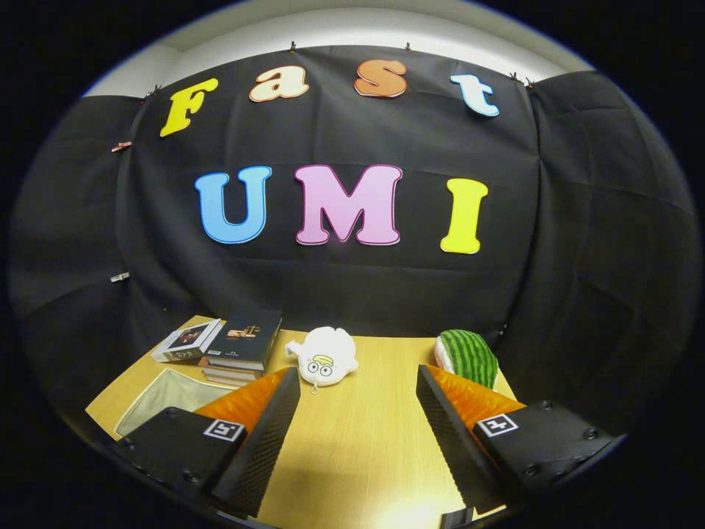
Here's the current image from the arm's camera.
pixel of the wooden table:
(360, 441)
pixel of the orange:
can't see any orange
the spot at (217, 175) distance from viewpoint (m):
0.754
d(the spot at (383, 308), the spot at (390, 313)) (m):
0.038
